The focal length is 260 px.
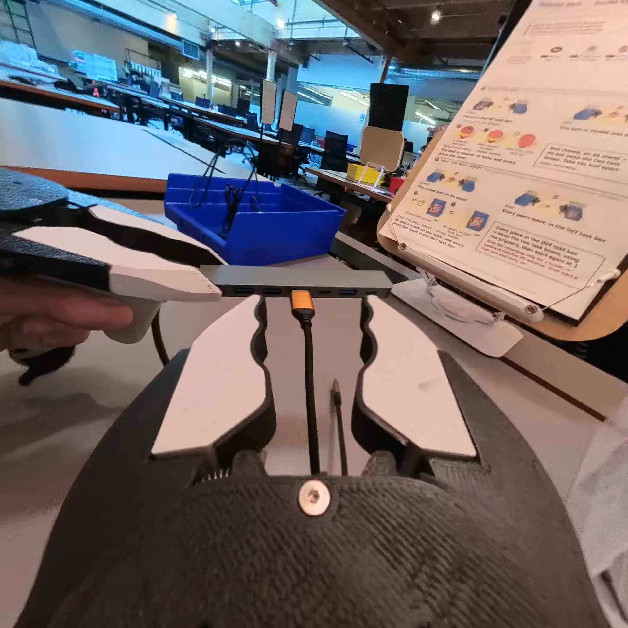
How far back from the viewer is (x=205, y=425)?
67 millimetres

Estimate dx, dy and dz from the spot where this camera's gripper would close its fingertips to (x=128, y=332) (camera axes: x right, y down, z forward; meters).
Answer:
(-0.112, 0.019, 0.015)

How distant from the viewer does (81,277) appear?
0.13 metres

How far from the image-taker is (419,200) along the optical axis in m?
0.43

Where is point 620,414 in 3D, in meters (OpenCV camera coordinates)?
(0.338, 0.111, 0.290)

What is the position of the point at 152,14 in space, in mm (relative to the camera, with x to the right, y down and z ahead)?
(-3056, -5664, 4989)

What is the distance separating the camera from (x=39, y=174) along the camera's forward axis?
51.1cm

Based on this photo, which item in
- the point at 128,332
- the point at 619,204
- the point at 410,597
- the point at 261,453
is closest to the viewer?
the point at 410,597

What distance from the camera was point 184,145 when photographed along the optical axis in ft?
4.00

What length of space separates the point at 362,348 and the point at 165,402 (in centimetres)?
7.2

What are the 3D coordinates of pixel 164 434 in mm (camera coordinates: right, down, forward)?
(-37, 30, 65)

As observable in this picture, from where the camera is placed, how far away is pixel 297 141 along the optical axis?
359.5cm

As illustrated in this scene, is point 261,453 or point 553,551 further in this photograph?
point 261,453

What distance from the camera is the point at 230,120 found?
3930 mm

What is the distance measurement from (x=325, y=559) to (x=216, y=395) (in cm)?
4.7

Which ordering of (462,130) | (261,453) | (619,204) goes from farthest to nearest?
(462,130) → (619,204) → (261,453)

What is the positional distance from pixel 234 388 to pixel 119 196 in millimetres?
741

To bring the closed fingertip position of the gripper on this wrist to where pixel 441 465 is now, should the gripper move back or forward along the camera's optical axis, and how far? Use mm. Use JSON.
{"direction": "back", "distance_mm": 85}

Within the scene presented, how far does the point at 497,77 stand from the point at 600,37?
0.383 ft

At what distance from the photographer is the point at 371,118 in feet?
5.92

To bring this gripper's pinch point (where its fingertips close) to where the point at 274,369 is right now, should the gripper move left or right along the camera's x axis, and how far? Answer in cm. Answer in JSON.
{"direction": "left", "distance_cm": 4.3}

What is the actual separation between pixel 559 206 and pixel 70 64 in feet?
24.64

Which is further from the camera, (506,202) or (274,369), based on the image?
(506,202)

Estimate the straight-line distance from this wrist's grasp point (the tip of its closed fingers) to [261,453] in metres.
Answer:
0.14

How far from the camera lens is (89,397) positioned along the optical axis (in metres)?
0.22

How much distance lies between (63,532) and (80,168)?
0.77 meters
